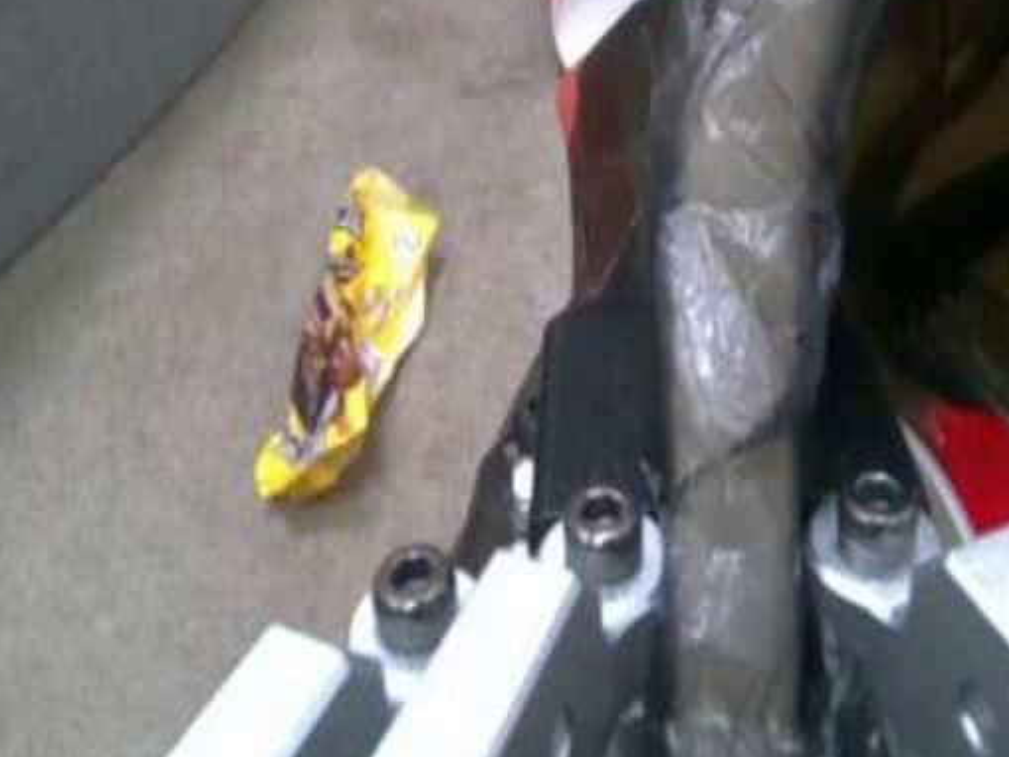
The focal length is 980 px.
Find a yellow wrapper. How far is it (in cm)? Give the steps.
Position in the image: (351, 329)
Endpoints: (304, 329), (404, 361)
Size in pixels = sqrt((404 - 304)**2 + (361 - 329)**2) = 105 px
Real size ~ 6.4 cm
Distance = focal length * real size / size in pixels = 980 * 6.4 / 105 = 59.7 cm
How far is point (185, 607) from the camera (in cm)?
53.0
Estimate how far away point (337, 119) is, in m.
0.79
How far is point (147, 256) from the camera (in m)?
0.68
